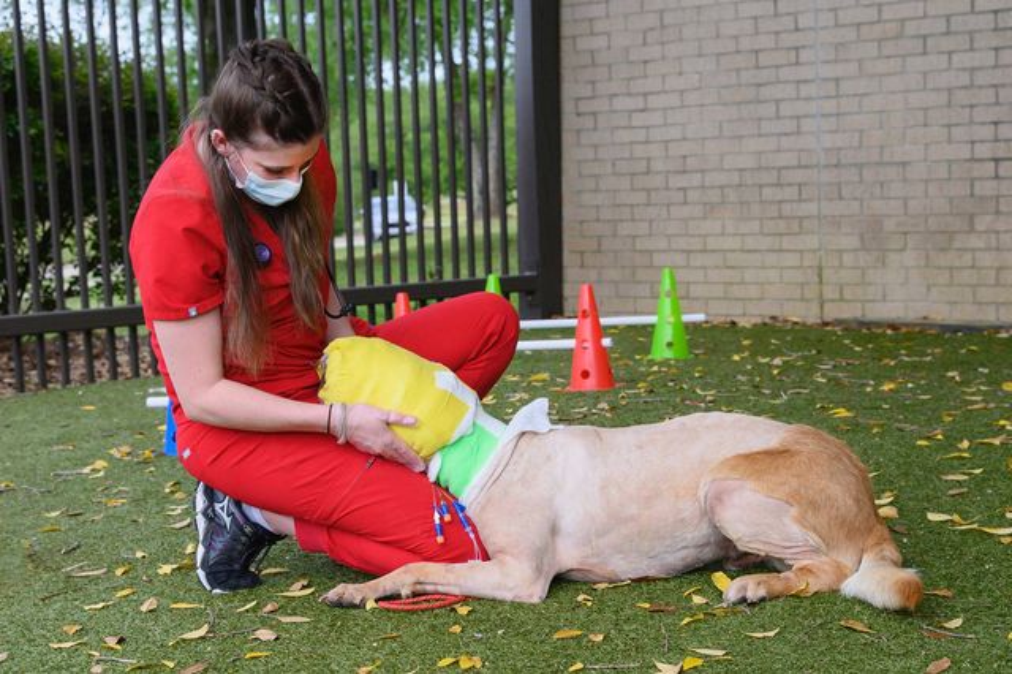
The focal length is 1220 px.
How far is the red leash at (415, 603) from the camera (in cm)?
319.5
